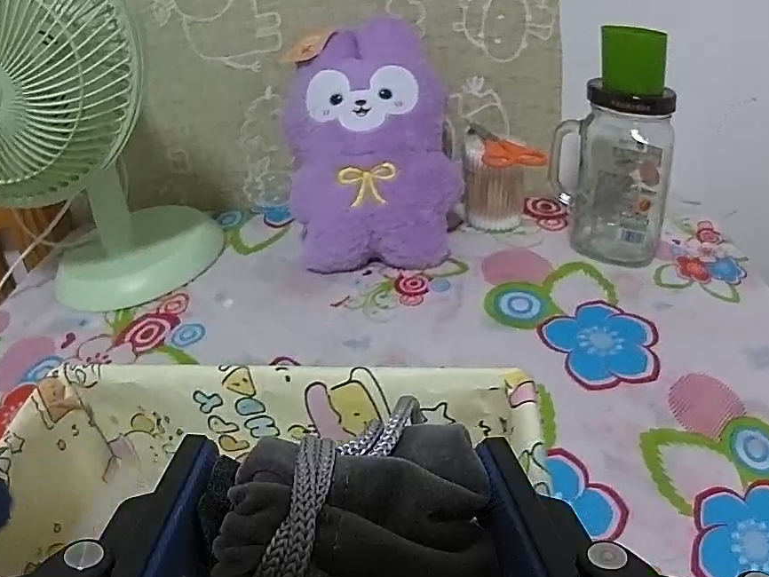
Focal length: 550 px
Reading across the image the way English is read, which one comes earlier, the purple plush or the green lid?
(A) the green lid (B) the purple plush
(B) the purple plush
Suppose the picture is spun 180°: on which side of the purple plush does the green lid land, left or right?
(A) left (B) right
(A) left
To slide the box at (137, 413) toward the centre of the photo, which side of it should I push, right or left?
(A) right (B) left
(B) left
